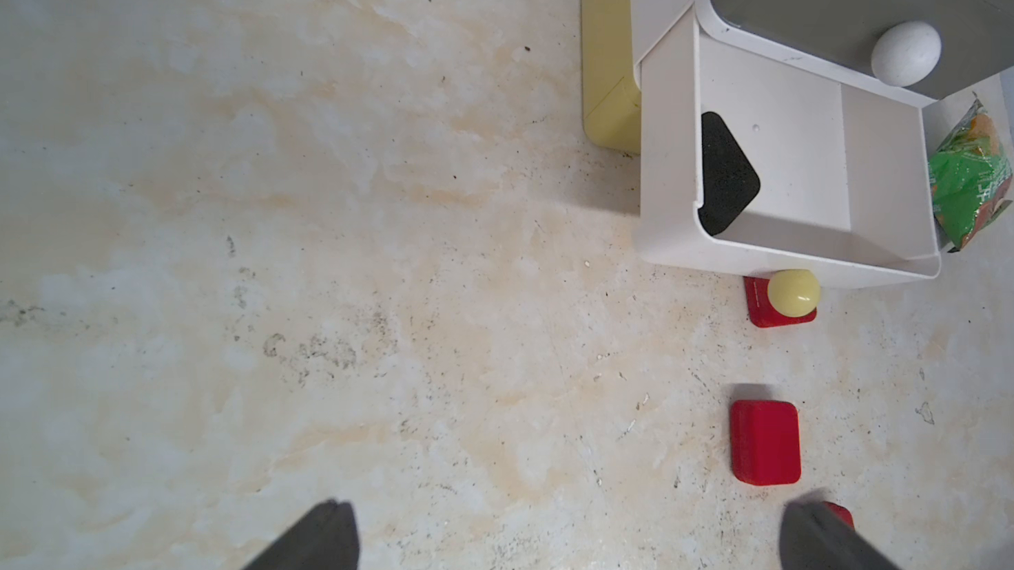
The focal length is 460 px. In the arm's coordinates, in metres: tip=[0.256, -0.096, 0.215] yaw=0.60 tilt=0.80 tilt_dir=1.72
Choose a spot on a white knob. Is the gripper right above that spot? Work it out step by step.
White knob: pixel (908, 49)
Going straight down, the gripper lands at: (413, 422)
Offset right in the picture ≈ 0.196 m
Offset up in the picture ≈ 0.171 m
Picture right, in the arm's axes = (cos(yaw), sin(yaw)) = (cos(0.60), sin(0.60)) = (0.825, 0.565)
Picture up, in the arm's axes = (-sin(yaw), cos(yaw)) = (-0.565, 0.825)
Move = offset right * picture right + offset up * picture up = 0.196 * (0.825, 0.565) + 0.171 * (-0.565, 0.825) = (0.065, 0.252) m
Target = tip + move = (0.256, -0.096) + (0.065, 0.252) = (0.321, 0.156) m
Distance to move = sqrt(0.065^2 + 0.252^2) = 0.260 m
Lined up (within 0.02 m)? 0.260 >= 0.02, so no
